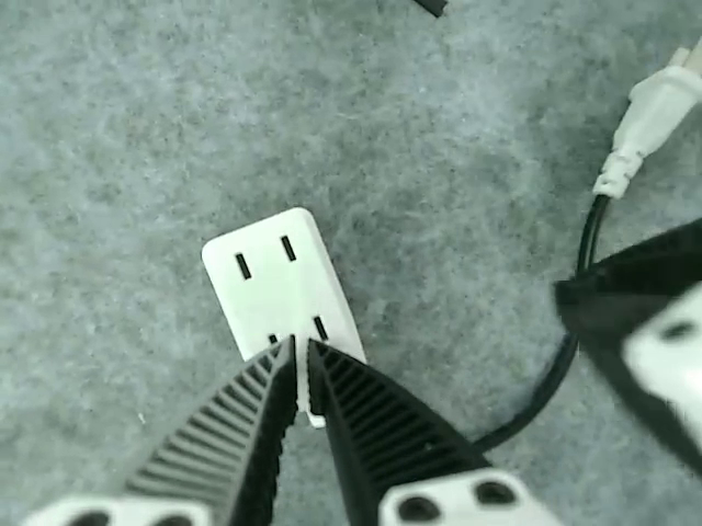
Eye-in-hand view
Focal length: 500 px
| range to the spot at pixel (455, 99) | 12 cm |
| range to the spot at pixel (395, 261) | 13 cm |
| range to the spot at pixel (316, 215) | 12 cm |
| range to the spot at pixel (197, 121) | 11 cm |
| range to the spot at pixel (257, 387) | 10 cm |
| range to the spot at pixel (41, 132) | 11 cm |
